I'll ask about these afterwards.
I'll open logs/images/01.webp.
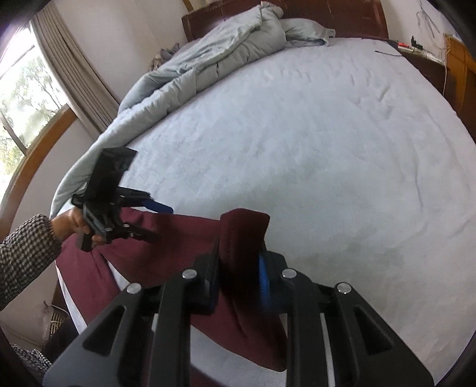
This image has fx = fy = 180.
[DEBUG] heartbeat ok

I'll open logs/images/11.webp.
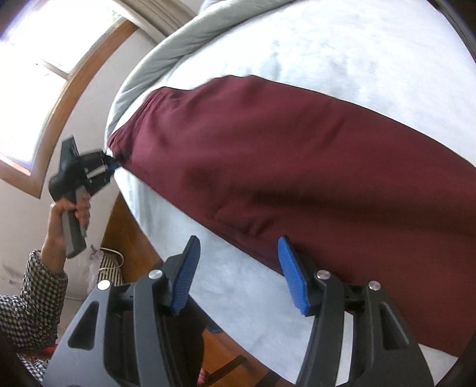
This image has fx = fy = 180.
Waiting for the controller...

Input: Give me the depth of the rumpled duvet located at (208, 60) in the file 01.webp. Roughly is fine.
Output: Estimated at 73 cm.
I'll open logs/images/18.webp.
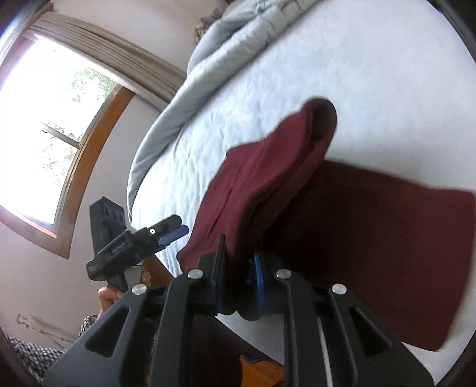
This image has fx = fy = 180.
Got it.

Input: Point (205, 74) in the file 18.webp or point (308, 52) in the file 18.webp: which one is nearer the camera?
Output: Point (308, 52) in the file 18.webp is closer to the camera.
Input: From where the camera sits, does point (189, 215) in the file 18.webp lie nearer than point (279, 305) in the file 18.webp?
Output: No.
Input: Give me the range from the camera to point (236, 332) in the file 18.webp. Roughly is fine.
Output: That's 25 cm.
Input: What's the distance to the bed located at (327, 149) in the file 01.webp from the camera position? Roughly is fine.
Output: Approximately 29 cm.
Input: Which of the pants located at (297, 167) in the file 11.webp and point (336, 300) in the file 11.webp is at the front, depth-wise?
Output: It looks like point (336, 300) in the file 11.webp is nearer.
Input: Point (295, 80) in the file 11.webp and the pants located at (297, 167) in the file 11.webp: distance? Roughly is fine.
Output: Somewhere around 17 cm.
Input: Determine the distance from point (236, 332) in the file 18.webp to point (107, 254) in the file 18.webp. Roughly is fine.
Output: It comes to 24 cm.
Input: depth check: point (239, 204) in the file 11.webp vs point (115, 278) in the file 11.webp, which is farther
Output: Point (115, 278) in the file 11.webp, I'd say.
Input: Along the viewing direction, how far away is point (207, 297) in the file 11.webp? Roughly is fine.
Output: Roughly 19 cm.
